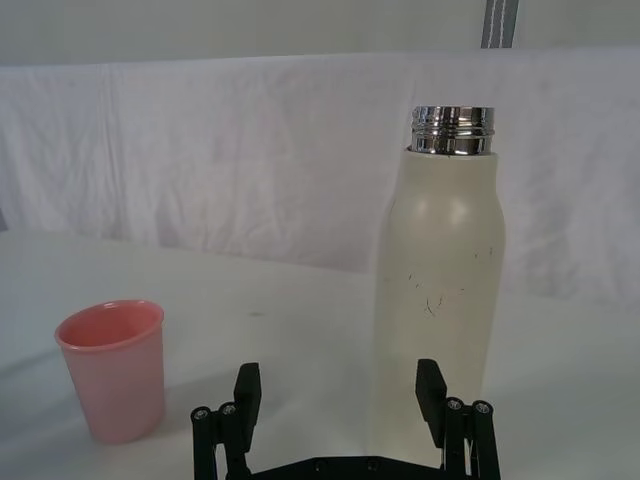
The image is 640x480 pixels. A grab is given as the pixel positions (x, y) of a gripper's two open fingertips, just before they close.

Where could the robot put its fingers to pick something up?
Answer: [[44, 376], [181, 339]]

